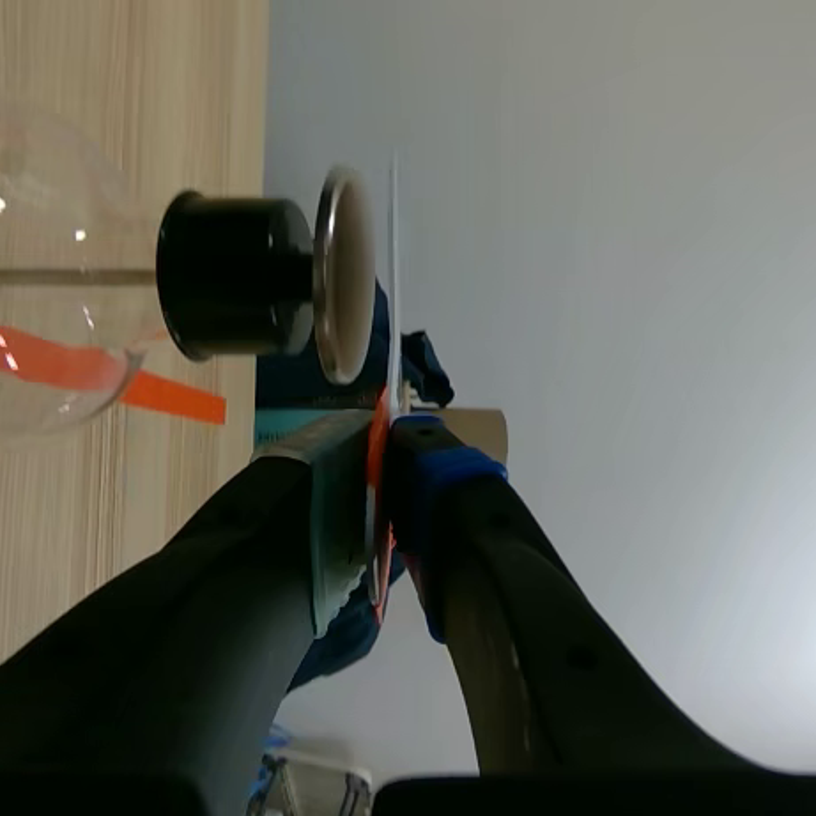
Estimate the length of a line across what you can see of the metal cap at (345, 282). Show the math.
Real span ≈ 4.8 cm
Edge pixels: (345, 167), (345, 384)
Span in the image = 384 - 167 = 217 px
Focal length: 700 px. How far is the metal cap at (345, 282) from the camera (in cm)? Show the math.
Distance from the camera = focal length × real span / span in the image = 700 × 4.8 / 217 = 15.5 cm
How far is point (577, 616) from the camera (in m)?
0.072
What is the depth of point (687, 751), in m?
0.057
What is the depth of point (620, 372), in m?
1.133
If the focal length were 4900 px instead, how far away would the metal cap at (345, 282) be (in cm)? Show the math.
Distance from the camera = focal length × real span / span in the image = 4900 × 4.8 / 217 = 108.4 cm
